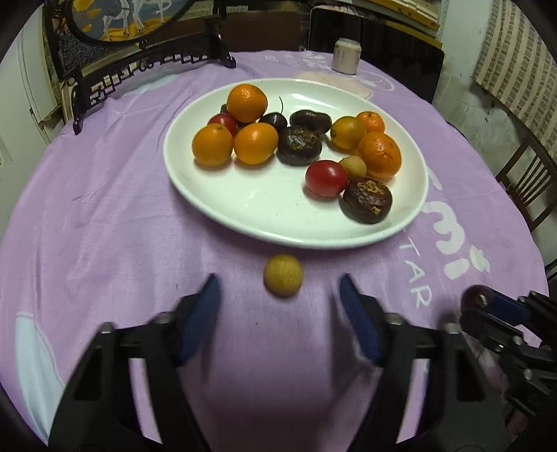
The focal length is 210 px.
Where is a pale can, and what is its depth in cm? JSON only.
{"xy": [345, 56], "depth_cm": 36.7}
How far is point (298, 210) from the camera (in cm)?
16.1
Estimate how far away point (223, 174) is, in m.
0.177
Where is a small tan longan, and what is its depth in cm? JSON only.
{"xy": [283, 275], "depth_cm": 11.9}
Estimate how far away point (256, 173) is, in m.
0.181
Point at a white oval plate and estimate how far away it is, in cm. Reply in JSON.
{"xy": [265, 216], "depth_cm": 15.5}
